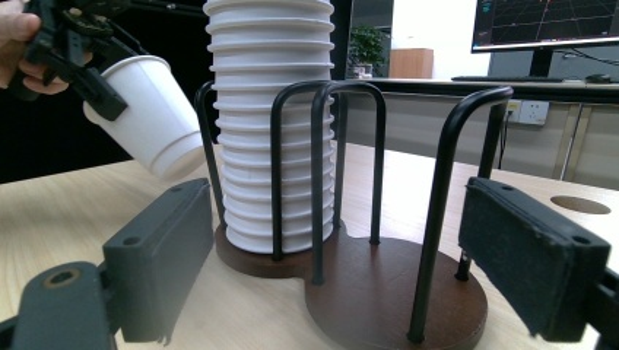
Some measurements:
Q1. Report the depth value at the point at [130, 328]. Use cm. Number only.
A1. 6.5

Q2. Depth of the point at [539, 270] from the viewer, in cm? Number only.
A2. 6.8

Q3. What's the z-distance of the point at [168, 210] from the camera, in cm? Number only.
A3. 7.6

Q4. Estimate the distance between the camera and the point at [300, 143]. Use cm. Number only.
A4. 20.3

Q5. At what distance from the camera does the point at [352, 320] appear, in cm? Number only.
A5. 16.5

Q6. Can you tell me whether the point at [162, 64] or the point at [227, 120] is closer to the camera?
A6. point at [227, 120]

